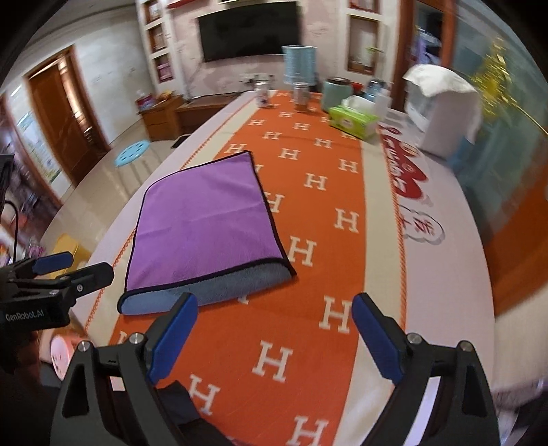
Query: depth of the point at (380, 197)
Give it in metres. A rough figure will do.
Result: 0.40 m
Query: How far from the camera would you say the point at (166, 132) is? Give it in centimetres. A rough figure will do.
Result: 212 cm
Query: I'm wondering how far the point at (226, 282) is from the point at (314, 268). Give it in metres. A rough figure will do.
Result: 0.13 m
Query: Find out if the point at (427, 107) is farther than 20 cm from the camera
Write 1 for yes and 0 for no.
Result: 1
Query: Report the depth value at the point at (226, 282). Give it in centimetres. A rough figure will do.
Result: 29 cm
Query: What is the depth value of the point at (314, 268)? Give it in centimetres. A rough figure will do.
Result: 32 cm
